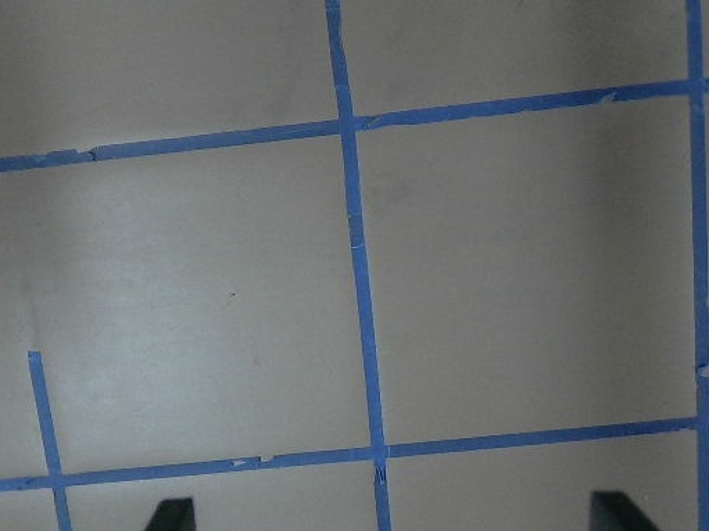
Say how far pixel <698, 358> is from pixel <124, 426>. [meters] Just the number. -> 0.425
How far does pixel <253, 354> lie from the point of view of this shot? [meters] Just the number. -> 0.472
How far do you reckon pixel <633, 397> is from pixel <634, 520>? [meters] Just the number. -> 0.379
So how far away from us is pixel <634, 520> in this picture? [meters] Just the number. -> 0.129
From the camera, how far is pixel <124, 426>? [meters] Just the number. -> 0.480
